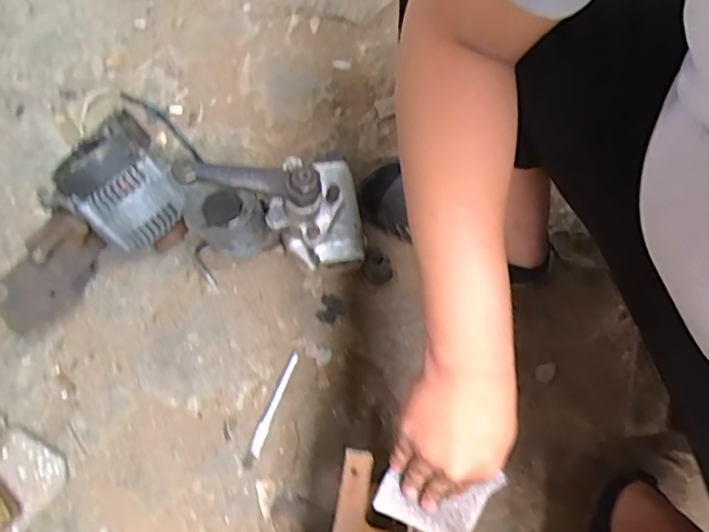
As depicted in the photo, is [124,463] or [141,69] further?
[141,69]

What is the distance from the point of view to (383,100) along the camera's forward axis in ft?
2.83

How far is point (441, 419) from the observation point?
1.422 ft

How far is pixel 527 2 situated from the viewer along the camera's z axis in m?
0.33

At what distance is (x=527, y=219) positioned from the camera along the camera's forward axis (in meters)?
0.65

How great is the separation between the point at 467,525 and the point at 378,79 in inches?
24.83

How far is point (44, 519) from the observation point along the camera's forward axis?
70.3 centimetres

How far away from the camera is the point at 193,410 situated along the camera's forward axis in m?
0.75

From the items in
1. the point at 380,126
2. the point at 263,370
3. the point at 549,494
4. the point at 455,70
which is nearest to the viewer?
the point at 455,70

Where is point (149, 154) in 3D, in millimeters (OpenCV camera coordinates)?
(-253, -138, 701)

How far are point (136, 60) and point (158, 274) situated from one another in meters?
0.37

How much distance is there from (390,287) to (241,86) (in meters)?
0.41

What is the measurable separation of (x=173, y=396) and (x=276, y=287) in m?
0.20

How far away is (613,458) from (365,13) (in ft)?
2.41

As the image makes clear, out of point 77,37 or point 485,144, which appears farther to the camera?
point 77,37

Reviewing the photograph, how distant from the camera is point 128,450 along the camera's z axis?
739mm

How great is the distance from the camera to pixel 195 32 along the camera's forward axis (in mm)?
931

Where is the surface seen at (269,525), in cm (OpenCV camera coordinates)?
(-10.6, 32.2, 70.3)

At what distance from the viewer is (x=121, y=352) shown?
77.4cm

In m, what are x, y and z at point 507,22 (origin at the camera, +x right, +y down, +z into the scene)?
(0.102, -0.162, 0.376)

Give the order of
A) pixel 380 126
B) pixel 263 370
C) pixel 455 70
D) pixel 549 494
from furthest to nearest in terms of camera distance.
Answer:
pixel 380 126
pixel 263 370
pixel 549 494
pixel 455 70

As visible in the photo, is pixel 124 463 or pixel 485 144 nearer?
pixel 485 144

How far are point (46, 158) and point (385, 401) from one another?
2.069 ft
